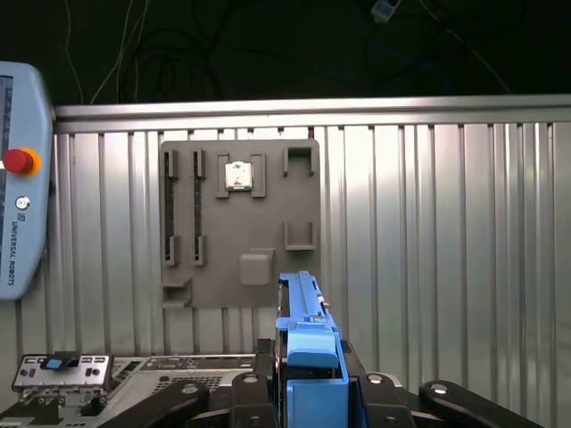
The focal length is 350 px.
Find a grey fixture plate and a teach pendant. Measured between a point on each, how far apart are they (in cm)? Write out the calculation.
Grey fixture plate: pixel (240, 223), depth ≈ 46.0 cm
Teach pendant: pixel (18, 214), depth ≈ 43.2 cm
Offset across the image ≈ 27.3 cm
Depth offset = 46.0 − 43.2 = 2.8 cm
Distance = √(offset across the image² + depth offset²) = √(27.3² + 2.8²) = 27.4 cm
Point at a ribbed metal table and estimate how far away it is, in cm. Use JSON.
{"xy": [446, 233], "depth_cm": 47.0}
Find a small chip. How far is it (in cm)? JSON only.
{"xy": [238, 174], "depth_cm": 44.7}
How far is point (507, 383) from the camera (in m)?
0.47
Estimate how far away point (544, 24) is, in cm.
131.1
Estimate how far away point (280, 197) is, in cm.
46.0
